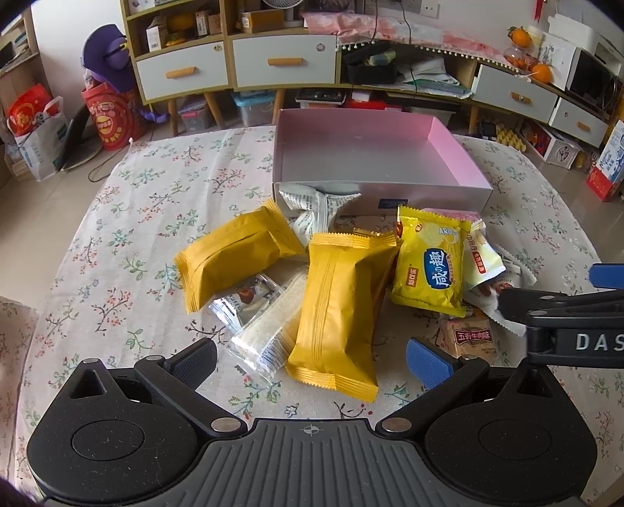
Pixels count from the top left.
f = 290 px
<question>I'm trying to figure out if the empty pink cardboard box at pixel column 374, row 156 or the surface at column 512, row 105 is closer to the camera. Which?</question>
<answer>empty pink cardboard box at pixel column 374, row 156</answer>
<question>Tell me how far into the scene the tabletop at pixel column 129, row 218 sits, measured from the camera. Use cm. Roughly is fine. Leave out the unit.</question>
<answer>32</answer>
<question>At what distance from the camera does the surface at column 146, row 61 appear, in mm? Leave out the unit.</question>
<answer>745</answer>
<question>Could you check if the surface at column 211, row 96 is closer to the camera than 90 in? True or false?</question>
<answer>True</answer>
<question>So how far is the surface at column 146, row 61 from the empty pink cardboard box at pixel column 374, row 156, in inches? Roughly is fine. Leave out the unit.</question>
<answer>40</answer>
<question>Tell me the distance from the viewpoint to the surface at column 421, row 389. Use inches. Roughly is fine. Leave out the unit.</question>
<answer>8</answer>
